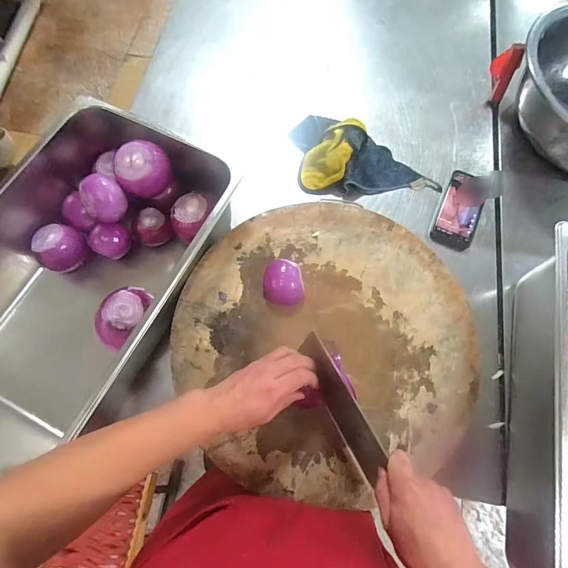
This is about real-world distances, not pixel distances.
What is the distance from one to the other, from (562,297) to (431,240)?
0.244m

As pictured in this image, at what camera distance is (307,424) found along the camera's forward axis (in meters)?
0.504

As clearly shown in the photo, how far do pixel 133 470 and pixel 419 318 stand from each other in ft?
1.439

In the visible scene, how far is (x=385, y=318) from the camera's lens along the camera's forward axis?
1.835 ft

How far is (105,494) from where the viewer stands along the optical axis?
332 millimetres

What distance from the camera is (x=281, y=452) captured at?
49.3 cm

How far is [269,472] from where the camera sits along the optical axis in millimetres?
484

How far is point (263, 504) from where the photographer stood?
396mm

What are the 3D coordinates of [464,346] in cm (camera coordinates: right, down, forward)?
(27.8, 9.6, 54.4)

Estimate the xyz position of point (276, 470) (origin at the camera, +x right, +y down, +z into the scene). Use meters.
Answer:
(-0.010, 0.255, 0.485)

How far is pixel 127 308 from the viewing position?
55.9cm

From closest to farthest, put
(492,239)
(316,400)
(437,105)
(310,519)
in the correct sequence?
(310,519) < (316,400) < (492,239) < (437,105)

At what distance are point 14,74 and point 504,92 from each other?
2.206 meters

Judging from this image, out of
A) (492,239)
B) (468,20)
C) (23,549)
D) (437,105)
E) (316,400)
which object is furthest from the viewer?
(468,20)

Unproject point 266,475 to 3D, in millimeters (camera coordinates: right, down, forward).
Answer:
(-24, 260, 482)

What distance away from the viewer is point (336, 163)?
2.283 feet

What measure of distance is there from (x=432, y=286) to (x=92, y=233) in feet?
1.898

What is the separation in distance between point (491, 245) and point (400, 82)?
1.445ft

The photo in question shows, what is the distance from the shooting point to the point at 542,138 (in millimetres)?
709

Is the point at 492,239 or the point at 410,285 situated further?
the point at 492,239

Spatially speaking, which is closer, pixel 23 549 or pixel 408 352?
pixel 23 549

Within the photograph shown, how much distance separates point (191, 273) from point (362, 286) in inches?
10.99

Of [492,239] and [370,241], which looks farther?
[492,239]
